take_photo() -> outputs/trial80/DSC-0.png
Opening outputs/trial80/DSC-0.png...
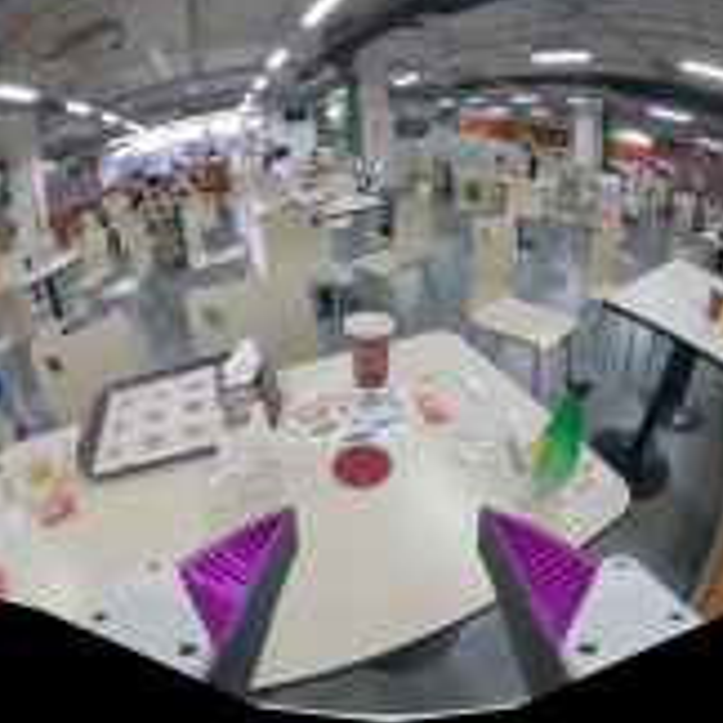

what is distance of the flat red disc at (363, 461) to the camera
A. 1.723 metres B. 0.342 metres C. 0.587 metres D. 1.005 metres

C

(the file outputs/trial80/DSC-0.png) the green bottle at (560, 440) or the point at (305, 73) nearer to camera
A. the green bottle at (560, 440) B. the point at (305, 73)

A

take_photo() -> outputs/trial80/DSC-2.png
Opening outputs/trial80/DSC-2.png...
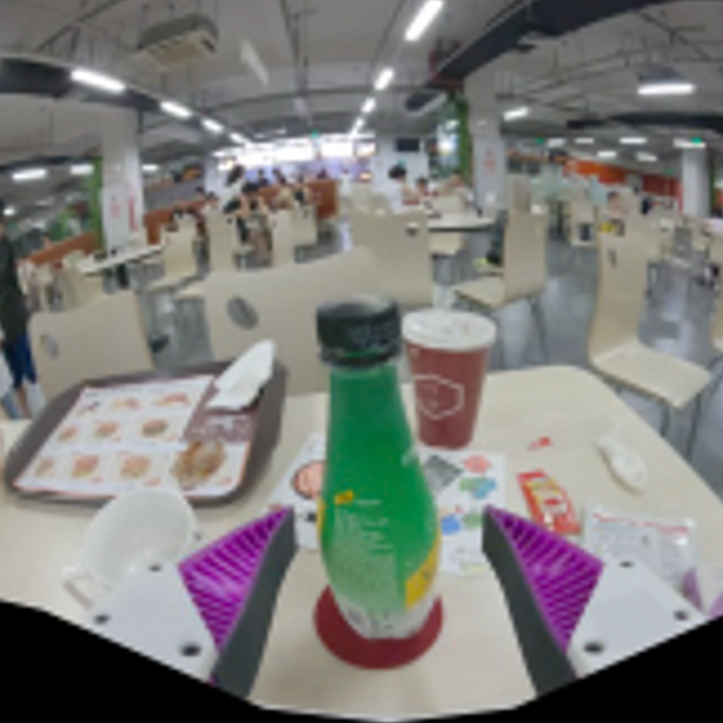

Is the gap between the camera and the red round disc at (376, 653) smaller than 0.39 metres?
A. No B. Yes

B

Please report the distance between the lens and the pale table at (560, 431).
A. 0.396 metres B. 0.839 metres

A

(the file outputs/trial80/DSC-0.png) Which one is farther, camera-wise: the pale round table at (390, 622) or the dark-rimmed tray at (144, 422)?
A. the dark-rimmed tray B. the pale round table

A

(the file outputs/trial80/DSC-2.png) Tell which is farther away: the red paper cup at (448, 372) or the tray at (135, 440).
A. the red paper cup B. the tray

B

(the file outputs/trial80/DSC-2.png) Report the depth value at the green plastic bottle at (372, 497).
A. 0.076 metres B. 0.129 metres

B

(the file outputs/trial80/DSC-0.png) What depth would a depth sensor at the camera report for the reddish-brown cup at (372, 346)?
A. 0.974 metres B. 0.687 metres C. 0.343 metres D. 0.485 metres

B

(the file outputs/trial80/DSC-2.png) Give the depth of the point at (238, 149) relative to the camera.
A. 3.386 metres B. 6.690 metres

B

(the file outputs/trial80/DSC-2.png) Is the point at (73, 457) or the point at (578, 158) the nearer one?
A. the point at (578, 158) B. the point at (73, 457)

B

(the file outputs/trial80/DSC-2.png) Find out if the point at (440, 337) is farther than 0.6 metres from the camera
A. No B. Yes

A

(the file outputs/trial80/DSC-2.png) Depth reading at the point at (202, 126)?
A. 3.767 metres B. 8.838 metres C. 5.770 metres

C

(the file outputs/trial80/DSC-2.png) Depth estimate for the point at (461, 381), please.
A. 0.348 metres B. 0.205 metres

A

